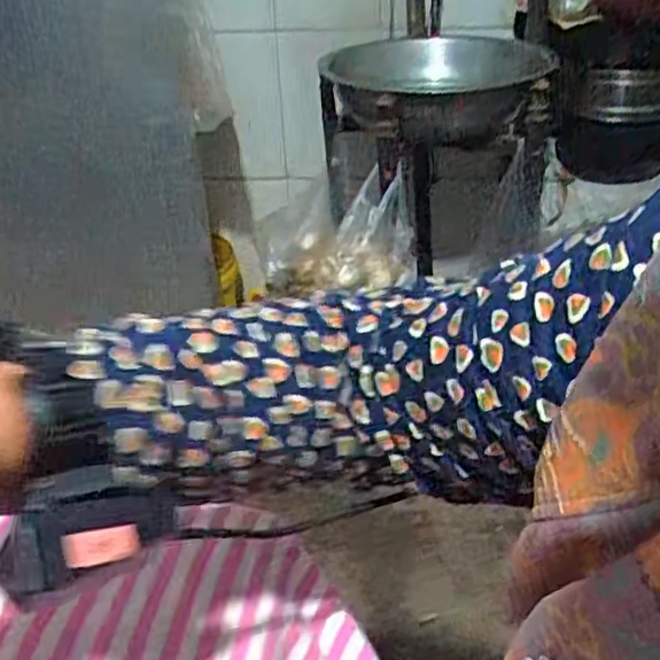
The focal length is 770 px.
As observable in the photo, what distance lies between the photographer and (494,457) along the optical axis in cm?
32.6

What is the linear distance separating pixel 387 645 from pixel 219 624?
2.318 feet

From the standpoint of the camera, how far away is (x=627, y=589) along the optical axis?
23.5 cm

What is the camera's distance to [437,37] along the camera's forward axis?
133.5 centimetres

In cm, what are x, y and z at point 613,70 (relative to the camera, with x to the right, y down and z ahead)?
(49.7, -45.4, 134.3)

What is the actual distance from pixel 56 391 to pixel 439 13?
1.182m

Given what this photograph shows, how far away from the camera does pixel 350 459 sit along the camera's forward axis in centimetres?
37.9

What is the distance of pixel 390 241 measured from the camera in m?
1.170

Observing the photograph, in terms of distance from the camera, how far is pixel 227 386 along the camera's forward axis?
33.1 centimetres

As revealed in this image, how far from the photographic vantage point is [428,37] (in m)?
1.332

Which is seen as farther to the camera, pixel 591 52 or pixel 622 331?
pixel 591 52

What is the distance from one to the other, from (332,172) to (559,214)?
445mm

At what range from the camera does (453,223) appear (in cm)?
133.8

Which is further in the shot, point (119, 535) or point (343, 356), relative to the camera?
point (343, 356)

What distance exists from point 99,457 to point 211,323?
80mm

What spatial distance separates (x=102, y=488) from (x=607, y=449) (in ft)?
0.619

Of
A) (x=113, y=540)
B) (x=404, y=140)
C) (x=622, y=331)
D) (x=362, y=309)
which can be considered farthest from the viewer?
(x=404, y=140)

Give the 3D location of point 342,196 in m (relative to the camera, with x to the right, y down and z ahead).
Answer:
(0.023, -0.239, 1.389)

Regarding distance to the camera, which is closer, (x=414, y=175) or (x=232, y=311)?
(x=232, y=311)

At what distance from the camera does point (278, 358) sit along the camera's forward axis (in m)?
0.348

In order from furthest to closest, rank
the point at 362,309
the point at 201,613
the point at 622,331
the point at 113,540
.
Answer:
1. the point at 201,613
2. the point at 362,309
3. the point at 113,540
4. the point at 622,331

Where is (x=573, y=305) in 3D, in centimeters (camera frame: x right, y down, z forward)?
(8.8, -0.9, 27.5)

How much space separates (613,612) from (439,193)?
1070mm
